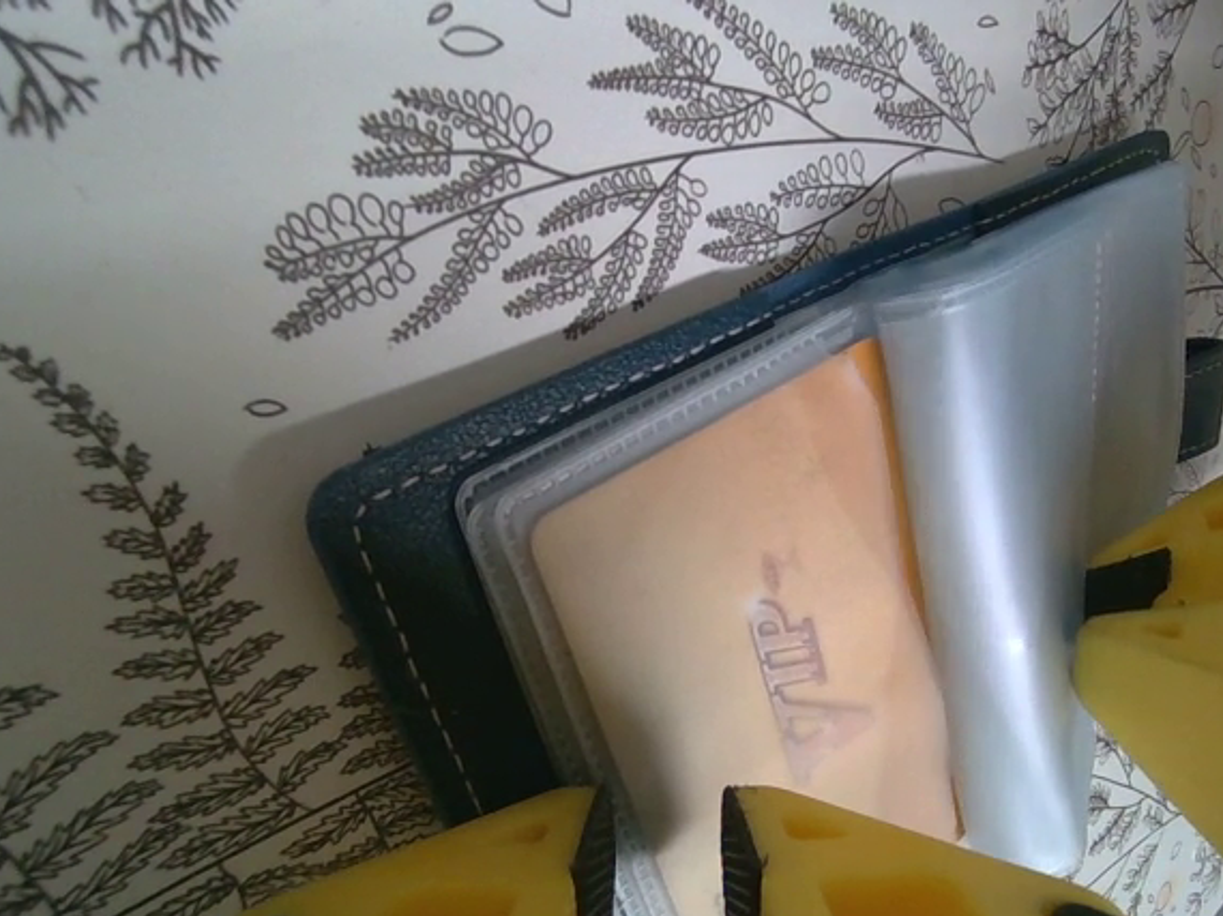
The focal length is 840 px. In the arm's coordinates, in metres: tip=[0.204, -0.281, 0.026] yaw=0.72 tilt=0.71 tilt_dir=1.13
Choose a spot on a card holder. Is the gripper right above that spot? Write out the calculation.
Card holder: at (415, 623)
Spot straight below the gripper: (655, 810)
Error right in the image ≈ -0.024 m
Error up in the image ≈ 0.027 m
Image right, in the arm's axes = (cos(yaw), sin(yaw)) = (cos(0.72), sin(0.72)) = (0.752, 0.659)
Image up, in the arm's axes = (-sin(yaw), cos(yaw)) = (-0.659, 0.752)
Move = error right · image right + error up · image up = -0.024 · (0.752, 0.659) + 0.027 · (-0.659, 0.752) = (-0.036, 0.004) m
New position = tip + move = (0.204, -0.281) + (-0.036, 0.004) = (0.168, -0.277) m
Length of the move = √((-0.036)² + 0.004²) = 0.036 m
Lined up (within 0.02 m)? 0.036 ≥ 0.02, so no
